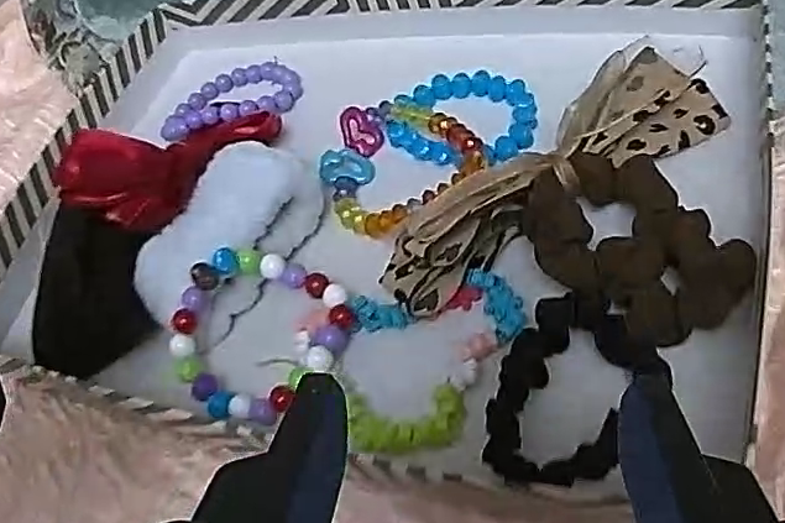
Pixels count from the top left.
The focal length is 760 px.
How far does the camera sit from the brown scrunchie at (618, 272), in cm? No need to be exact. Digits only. 24
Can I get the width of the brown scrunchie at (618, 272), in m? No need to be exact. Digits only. 0.05
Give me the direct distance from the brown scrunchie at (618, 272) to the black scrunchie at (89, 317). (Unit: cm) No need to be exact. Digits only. 20
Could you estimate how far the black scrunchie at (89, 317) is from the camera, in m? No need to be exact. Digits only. 0.27
